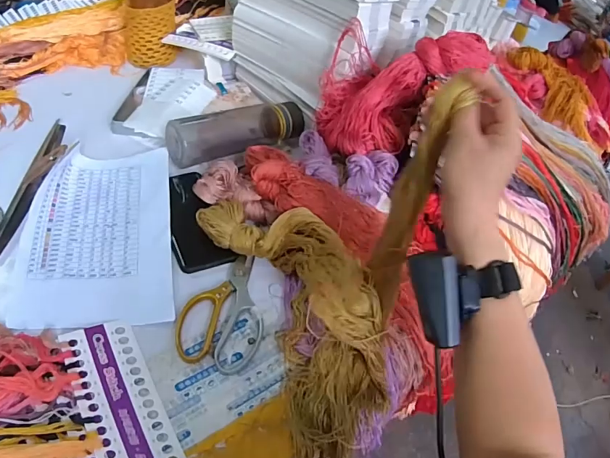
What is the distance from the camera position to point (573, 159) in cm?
70.0

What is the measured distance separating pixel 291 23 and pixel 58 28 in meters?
0.522

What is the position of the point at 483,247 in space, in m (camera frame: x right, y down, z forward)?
(0.139, 0.011, 0.326)

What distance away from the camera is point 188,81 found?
2.528ft

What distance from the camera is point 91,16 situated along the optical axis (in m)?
0.838

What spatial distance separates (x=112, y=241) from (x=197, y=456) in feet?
0.975

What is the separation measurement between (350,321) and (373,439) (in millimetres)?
145

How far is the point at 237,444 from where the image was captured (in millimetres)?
412

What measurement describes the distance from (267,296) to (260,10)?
0.471 metres

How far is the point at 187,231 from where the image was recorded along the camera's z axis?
0.578m

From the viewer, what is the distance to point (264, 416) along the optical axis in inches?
17.36

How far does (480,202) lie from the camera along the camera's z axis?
325mm

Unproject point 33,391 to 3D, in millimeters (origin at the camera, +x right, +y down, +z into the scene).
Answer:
(-274, 164, 373)

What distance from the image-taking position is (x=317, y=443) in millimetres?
424

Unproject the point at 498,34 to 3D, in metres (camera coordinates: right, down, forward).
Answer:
(0.463, -0.452, 0.899)

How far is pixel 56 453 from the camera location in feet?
1.136

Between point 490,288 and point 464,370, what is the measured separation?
6.6 centimetres
